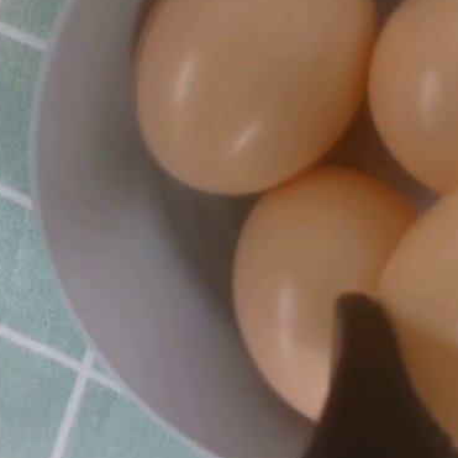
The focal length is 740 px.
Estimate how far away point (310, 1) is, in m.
0.134
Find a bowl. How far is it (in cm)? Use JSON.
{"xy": [141, 246], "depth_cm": 16.9}
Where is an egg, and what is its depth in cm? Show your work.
Location: (258, 36)
Edges: (141, 38), (364, 75)
Size in pixels = sqrt((364 - 141)^2 + (75 - 38)^2) = 226 px
Actual size: about 4.3 cm
Distance = focal length * actual size / size in pixels = 740 * 4.3 / 226 = 14.1 cm
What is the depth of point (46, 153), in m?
0.147
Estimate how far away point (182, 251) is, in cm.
17.6
